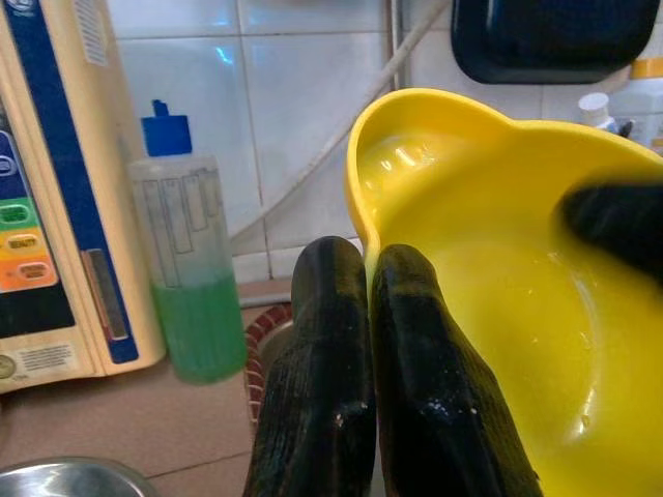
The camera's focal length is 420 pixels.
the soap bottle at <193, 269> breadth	2.2 inches
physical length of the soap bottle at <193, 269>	8.1 inches
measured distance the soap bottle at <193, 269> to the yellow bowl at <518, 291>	8.3 inches
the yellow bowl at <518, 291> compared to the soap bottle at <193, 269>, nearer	the yellow bowl
